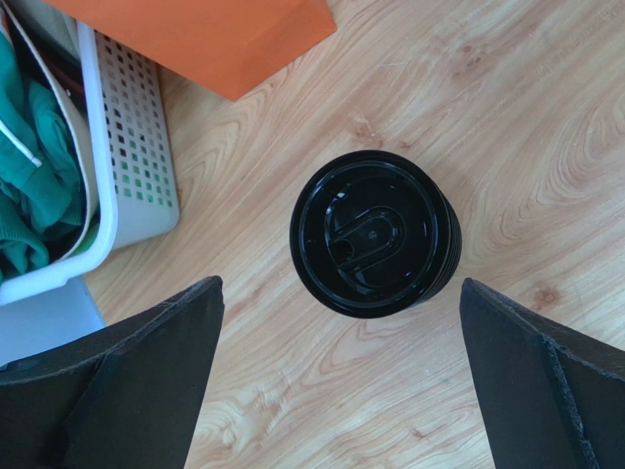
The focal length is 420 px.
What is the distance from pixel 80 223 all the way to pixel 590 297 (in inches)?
14.39

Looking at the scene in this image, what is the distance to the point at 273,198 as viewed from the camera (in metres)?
0.36

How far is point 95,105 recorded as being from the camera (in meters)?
0.30

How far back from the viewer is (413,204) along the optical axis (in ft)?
0.74

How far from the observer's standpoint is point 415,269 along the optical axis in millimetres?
225

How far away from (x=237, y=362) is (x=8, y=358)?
233 mm

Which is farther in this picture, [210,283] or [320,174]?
[320,174]

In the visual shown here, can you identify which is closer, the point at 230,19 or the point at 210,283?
the point at 210,283

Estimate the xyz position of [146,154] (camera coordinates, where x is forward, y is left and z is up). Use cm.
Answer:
(36.0, 13.6, 6.6)

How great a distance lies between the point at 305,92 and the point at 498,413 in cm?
29.5

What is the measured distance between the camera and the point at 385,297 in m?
0.22

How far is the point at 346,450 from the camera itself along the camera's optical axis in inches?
12.60

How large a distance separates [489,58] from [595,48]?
6.4 centimetres

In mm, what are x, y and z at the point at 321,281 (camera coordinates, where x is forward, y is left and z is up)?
(237, -6, -26)

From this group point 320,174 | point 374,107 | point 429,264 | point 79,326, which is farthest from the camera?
point 79,326

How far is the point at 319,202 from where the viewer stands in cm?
24.4

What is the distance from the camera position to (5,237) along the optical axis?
308 mm
